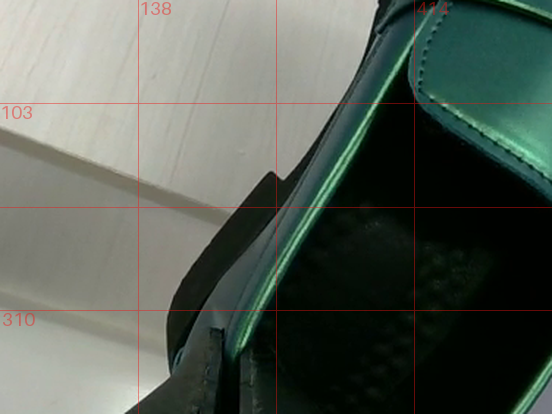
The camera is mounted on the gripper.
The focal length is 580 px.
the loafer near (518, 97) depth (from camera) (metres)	0.12
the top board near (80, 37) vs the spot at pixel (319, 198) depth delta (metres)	0.14
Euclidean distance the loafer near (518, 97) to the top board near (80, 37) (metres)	0.20
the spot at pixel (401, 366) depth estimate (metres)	0.17
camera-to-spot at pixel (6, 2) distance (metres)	0.25
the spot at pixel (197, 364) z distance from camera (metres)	0.11
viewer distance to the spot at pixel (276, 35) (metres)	0.31
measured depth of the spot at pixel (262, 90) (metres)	0.29
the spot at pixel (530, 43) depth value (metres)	0.12
